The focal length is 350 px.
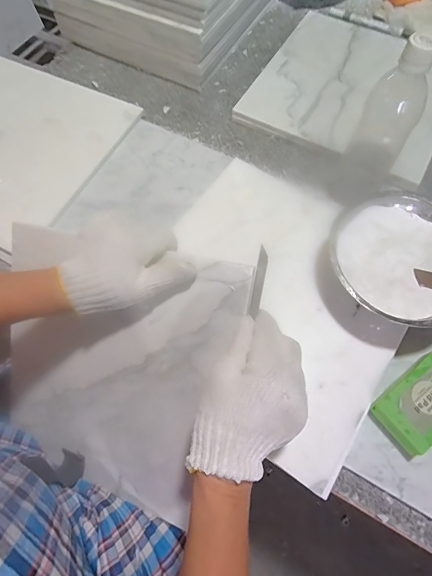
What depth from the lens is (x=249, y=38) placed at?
25.97 inches

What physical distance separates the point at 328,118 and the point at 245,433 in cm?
49.4

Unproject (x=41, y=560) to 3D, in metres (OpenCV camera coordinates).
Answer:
(-0.104, 0.161, 0.210)

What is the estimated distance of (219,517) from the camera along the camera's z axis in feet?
0.871

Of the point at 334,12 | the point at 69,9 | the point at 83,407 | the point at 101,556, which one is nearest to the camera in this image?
the point at 101,556

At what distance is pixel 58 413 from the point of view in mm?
436

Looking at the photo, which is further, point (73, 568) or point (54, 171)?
point (54, 171)

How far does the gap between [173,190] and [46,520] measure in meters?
0.407

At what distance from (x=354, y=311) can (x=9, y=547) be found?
14.49 inches

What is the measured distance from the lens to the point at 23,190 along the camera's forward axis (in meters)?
0.524

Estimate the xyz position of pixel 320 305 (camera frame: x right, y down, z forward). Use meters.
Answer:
(0.122, 0.021, 0.413)

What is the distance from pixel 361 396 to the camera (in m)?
0.377

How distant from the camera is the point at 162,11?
52.9cm

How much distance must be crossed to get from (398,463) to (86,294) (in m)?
0.360

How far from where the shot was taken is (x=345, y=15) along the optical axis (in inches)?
25.86

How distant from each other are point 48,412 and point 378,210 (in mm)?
479

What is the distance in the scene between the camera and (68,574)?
0.224 metres

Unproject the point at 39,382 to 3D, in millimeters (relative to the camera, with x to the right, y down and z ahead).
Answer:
(-226, 121, 451)

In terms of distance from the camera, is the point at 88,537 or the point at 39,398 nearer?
the point at 88,537

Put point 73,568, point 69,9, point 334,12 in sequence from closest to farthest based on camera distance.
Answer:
point 73,568
point 69,9
point 334,12

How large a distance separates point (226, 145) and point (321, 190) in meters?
0.165

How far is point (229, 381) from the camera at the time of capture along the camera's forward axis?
0.906 feet

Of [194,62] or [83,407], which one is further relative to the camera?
[194,62]
